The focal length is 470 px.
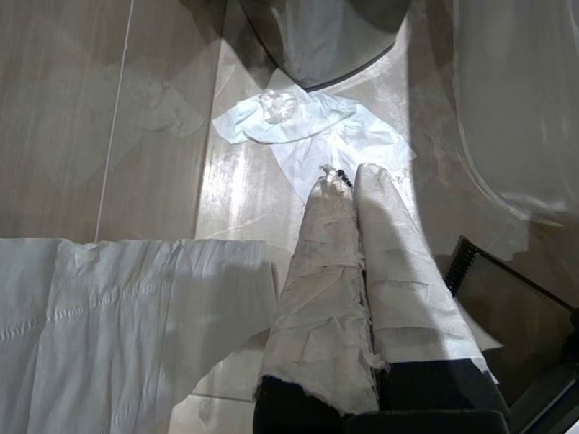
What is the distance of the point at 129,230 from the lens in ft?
1.486

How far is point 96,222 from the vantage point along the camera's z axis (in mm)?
389

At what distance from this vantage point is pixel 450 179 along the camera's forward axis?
66.3 cm

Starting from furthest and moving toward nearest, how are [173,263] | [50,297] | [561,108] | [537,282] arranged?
[537,282], [561,108], [173,263], [50,297]

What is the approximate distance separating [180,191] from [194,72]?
15.0 centimetres

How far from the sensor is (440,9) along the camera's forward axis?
2.235 ft

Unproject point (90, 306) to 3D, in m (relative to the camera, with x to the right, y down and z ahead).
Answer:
(-0.075, 0.033, 0.181)

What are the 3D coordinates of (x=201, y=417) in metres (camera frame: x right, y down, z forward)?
(-0.123, 0.282, 0.673)

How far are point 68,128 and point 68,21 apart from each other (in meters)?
0.071

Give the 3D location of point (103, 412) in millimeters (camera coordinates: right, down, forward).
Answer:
(-75, 79, 196)

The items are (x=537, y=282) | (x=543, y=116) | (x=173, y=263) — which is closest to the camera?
(x=173, y=263)

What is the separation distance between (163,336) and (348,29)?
0.389 meters

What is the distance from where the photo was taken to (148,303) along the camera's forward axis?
236mm

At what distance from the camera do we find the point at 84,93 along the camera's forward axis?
0.348 m

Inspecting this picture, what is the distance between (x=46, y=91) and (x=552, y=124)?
43.5 centimetres

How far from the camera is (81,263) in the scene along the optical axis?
16.9 cm

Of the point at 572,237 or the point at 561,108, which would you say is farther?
the point at 572,237

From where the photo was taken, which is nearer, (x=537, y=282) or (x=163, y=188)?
(x=163, y=188)

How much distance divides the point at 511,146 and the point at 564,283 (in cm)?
22.9

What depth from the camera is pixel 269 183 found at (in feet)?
2.202

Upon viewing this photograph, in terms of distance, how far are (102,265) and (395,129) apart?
551 mm

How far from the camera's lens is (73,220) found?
1.170 ft
